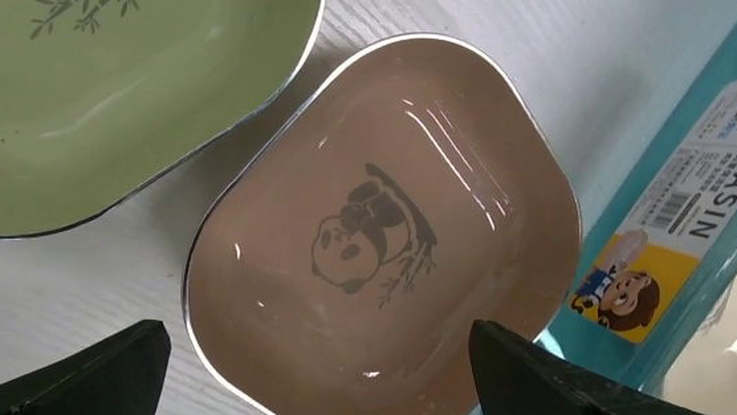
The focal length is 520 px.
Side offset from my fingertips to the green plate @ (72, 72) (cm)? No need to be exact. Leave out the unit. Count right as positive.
-7

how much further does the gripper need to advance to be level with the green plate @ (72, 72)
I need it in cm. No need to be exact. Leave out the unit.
7

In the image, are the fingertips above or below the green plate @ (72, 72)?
below

